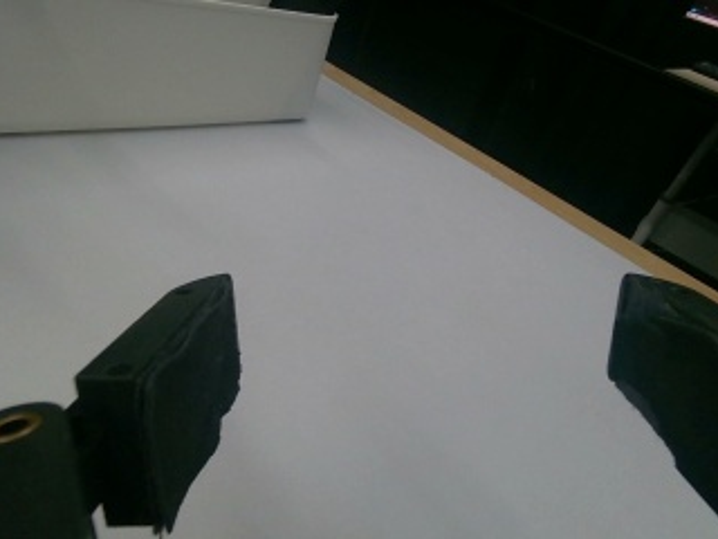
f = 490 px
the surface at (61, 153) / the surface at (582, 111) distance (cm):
158.9
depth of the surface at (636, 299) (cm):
8.9
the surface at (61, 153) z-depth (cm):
31.5
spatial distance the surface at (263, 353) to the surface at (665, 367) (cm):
17.8
